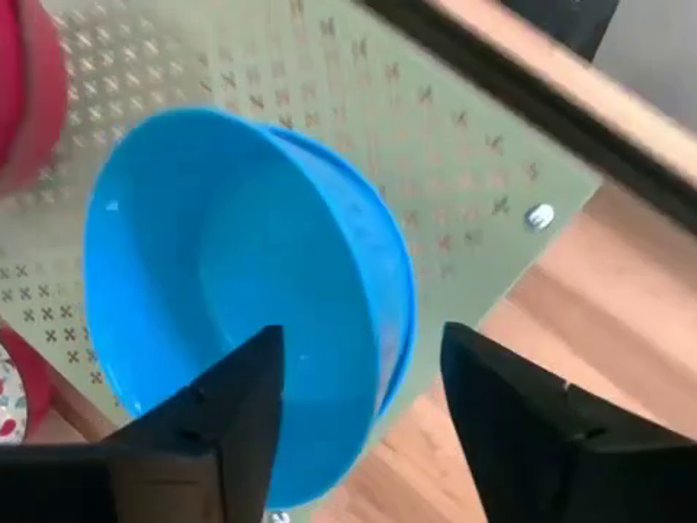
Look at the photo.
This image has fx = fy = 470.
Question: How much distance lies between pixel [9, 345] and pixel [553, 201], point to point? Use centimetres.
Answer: 37.3

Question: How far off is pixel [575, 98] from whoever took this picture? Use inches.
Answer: 11.3

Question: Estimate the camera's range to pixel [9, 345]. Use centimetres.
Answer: 33.3

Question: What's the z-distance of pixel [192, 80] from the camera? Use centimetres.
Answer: 20.1

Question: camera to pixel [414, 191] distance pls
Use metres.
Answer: 0.188

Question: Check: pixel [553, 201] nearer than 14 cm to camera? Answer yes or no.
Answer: no

